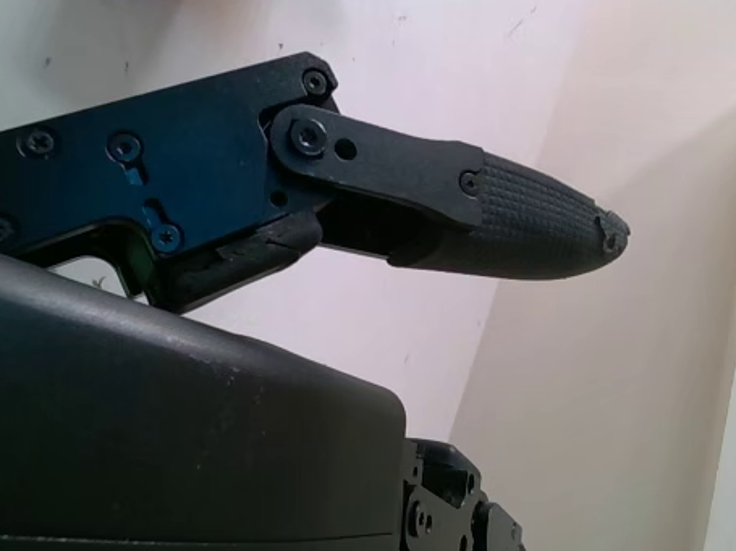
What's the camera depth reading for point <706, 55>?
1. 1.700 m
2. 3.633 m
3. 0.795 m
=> 3.
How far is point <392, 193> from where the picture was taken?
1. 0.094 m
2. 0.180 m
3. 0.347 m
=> 1.
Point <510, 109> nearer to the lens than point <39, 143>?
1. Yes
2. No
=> 2.
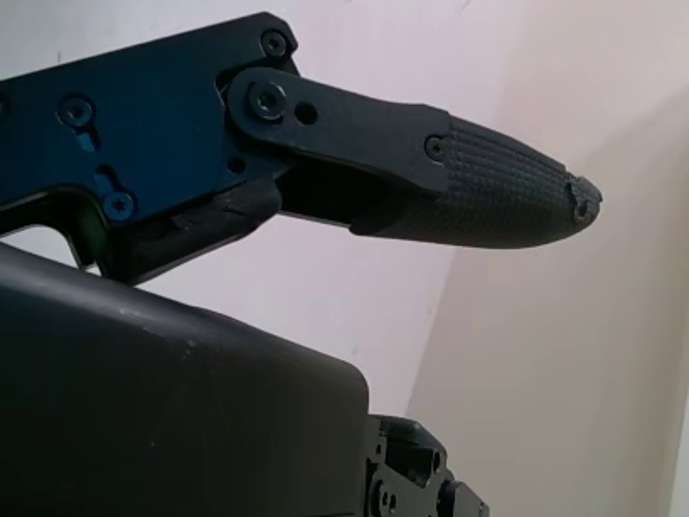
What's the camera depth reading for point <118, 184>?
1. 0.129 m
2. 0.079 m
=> 2.
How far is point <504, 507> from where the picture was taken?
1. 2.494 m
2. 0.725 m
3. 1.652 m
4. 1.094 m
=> 2.
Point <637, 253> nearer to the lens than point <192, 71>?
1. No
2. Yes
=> 1.
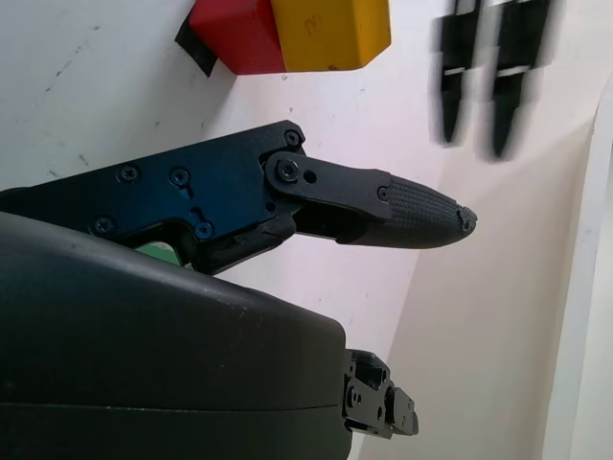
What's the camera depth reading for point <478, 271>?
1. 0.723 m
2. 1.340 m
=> 1.
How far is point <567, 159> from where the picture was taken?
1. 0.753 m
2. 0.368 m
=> 1.
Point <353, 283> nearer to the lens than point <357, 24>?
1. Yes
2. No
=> 2.
